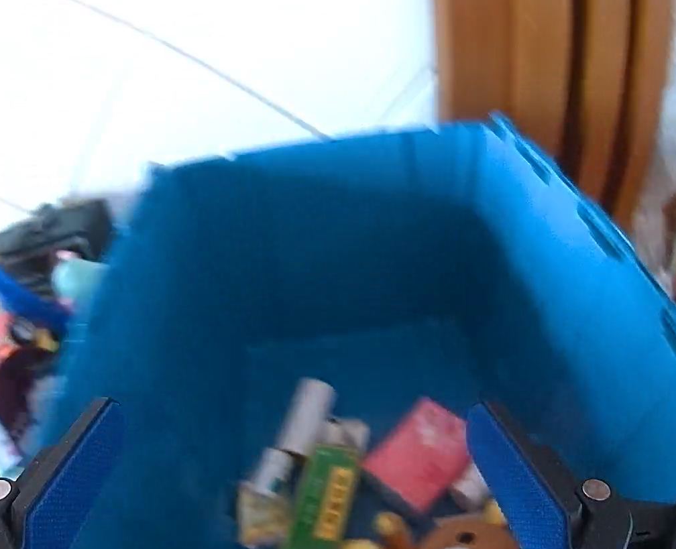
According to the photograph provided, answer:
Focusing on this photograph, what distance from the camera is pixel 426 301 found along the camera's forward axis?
0.571 m

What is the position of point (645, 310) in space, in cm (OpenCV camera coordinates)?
(20.6, 2.2, 22.0)

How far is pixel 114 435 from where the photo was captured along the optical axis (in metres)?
0.095

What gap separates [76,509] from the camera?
0.069m

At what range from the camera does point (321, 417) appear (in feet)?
1.522

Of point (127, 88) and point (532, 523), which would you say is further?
point (127, 88)

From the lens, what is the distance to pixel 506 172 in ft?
1.326

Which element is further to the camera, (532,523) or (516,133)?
(516,133)

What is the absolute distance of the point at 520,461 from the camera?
7.9 cm

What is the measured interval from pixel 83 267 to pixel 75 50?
14.15 inches

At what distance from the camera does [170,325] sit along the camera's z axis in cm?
35.1

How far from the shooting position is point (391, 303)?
1.858 feet

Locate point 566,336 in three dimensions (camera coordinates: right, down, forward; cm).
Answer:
(20.0, 5.2, 31.9)

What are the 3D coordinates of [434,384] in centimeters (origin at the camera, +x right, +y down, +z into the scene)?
(12.8, 14.2, 51.8)

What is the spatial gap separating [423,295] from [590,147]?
17.02 inches

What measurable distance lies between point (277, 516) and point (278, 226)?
0.331m

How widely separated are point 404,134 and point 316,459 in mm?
358

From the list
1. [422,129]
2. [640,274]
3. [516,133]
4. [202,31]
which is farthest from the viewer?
[202,31]

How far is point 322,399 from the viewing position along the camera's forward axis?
0.476 m

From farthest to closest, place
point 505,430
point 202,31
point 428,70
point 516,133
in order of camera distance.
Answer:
point 428,70
point 202,31
point 516,133
point 505,430

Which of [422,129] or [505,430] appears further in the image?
[422,129]

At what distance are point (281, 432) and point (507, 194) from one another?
1.255 ft

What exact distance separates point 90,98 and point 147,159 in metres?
0.154
